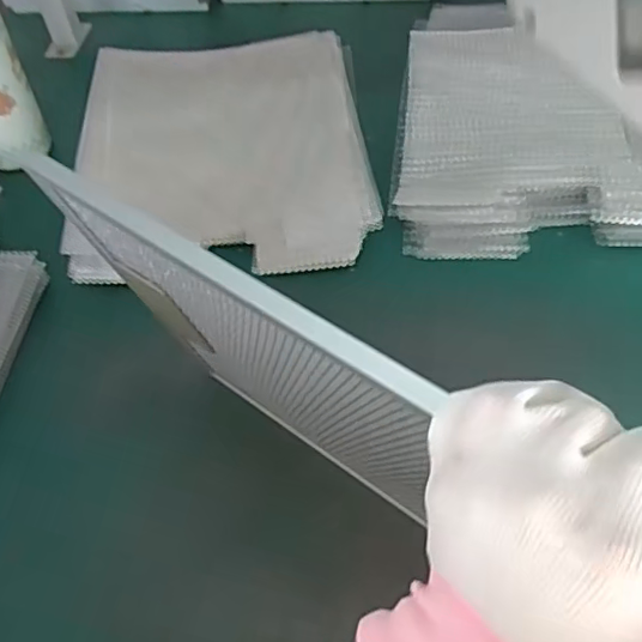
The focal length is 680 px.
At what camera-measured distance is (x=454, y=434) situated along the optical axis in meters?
0.206

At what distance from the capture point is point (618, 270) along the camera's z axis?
57.7 centimetres

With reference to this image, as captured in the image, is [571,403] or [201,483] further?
[201,483]

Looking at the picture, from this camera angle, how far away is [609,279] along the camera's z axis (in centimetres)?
57.4

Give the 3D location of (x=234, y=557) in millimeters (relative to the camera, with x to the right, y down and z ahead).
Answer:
(-71, 194, 562)

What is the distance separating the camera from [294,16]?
0.930 m

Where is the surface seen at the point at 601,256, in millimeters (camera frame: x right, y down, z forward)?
(240, -55, 586)

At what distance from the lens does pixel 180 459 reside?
539mm

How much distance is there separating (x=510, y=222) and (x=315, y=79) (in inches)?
11.54

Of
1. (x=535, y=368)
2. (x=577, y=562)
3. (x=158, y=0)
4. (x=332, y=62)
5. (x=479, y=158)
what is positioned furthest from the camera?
(x=158, y=0)

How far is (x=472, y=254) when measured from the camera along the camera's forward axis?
60.4cm

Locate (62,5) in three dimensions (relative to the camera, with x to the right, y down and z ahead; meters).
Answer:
(-0.322, -0.393, 0.853)

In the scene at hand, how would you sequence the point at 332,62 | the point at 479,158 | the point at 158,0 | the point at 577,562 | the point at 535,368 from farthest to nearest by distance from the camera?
the point at 158,0, the point at 332,62, the point at 479,158, the point at 535,368, the point at 577,562

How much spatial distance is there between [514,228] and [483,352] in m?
0.131

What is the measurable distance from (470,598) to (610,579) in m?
0.044

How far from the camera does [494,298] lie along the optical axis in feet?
1.887

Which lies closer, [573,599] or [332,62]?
[573,599]

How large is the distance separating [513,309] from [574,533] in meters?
0.409

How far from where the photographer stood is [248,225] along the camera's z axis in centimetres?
63.0

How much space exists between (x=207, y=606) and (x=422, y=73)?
0.556 m

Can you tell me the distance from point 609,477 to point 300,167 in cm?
53.8

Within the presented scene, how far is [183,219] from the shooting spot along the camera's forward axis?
63.0 centimetres

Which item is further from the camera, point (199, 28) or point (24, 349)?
point (199, 28)
